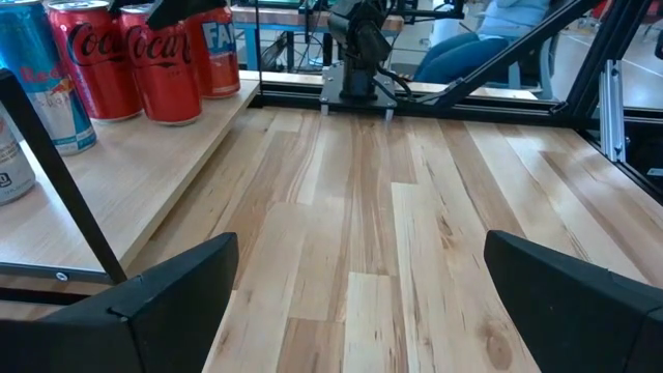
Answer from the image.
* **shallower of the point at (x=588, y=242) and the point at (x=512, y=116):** The point at (x=588, y=242)
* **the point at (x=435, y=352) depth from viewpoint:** 23.1 centimeters
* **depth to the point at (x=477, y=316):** 25.6 centimeters
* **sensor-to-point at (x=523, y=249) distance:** 9.0 centimeters
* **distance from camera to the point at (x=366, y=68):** 53.1 centimeters
